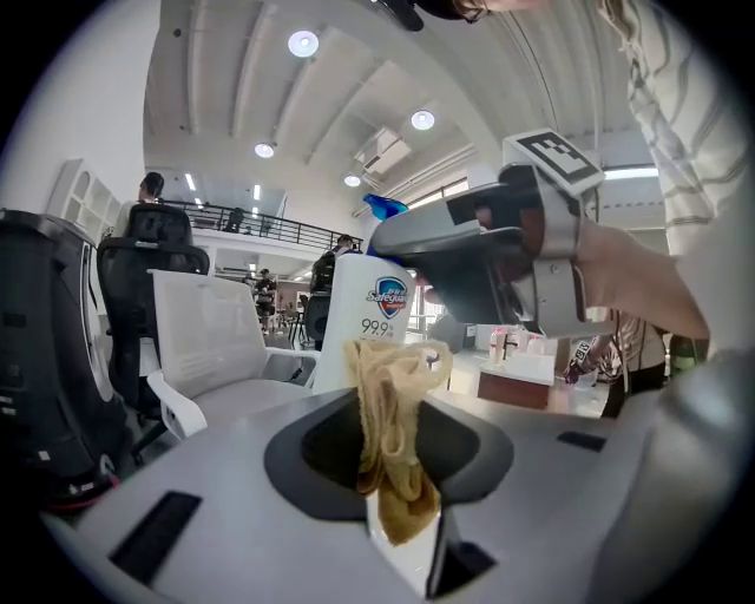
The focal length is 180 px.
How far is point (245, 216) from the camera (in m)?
4.228
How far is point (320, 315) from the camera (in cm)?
164.4
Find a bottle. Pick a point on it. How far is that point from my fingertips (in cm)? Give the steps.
Where the fingertips would meet: pixel (392, 383), depth ≈ 11.0 cm
Bottle: pixel (368, 315), depth ≈ 12.1 cm
Ahead = object depth - fingertip depth = 12.1 - 11.0 = 1.1 cm
Right of the fingertips ≈ -1.6 cm
Down from the fingertips ≈ -4.4 cm
Total distance = √(ahead² + right² + down²) = √(1.1² + (-1.6)² + (-4.4)²) = 4.8 cm
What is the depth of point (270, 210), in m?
5.077
